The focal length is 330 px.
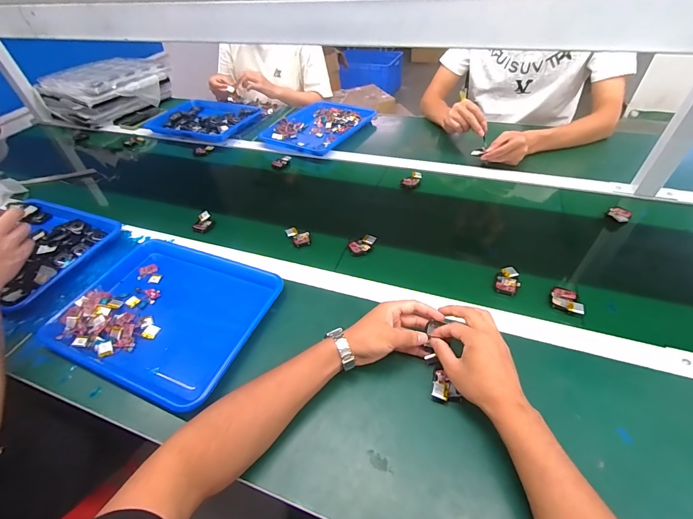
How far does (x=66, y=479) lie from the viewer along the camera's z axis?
23.30 inches

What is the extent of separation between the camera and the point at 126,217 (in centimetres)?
148.4

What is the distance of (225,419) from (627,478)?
45.1 cm

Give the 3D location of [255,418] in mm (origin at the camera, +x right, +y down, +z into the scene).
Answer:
(-104, 182, 378)

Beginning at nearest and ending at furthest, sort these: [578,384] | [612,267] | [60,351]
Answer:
1. [578,384]
2. [60,351]
3. [612,267]

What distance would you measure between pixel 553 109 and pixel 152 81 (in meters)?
1.316

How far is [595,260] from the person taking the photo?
2.731 feet

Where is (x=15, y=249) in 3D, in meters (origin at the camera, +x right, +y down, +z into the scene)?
(-0.503, -0.015, 0.500)

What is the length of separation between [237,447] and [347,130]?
2.823 ft

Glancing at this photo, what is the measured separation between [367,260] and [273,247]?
19.4 cm

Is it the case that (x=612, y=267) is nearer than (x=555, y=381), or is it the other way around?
(x=555, y=381)

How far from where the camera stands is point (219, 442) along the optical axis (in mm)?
357

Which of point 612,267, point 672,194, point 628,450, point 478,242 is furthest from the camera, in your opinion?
point 478,242

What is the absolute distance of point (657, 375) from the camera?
0.430 m

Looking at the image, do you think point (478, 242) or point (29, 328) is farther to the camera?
point (478, 242)

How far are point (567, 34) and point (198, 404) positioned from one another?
0.559 meters

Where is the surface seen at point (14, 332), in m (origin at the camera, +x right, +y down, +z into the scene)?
(-0.551, 0.121, 0.547)

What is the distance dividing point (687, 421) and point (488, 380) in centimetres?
25.2

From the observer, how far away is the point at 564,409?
16.50 inches

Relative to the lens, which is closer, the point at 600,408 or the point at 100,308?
the point at 600,408

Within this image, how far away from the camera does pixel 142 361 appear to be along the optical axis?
493 mm

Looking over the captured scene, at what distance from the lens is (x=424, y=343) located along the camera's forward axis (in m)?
0.454

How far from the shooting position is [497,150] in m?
0.770
